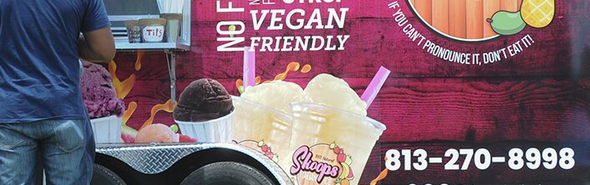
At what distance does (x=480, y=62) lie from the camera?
8.06m

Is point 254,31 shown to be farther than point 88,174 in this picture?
Yes

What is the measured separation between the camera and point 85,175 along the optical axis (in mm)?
5736

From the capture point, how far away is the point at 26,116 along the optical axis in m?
5.53

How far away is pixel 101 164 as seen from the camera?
8.41 m

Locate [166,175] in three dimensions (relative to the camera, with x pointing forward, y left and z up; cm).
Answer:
(843, 79, -51)

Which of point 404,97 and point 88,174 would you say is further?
point 404,97

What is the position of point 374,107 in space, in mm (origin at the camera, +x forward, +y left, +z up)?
(8147, -463, -85)

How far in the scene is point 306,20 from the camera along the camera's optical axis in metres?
8.20

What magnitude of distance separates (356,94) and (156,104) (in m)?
1.22

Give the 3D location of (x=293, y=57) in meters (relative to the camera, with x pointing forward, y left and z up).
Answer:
(8.19, 0.01, 0.21)

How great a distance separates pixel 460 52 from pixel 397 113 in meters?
0.51

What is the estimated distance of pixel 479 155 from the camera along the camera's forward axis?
8.05 m

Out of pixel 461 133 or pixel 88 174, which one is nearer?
pixel 88 174

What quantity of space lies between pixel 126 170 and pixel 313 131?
120cm

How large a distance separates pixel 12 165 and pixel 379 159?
303 cm

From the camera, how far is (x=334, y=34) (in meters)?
8.19

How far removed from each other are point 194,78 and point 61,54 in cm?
266

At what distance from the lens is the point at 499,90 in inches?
317

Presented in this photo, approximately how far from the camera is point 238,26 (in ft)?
27.0

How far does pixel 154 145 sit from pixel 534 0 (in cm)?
240
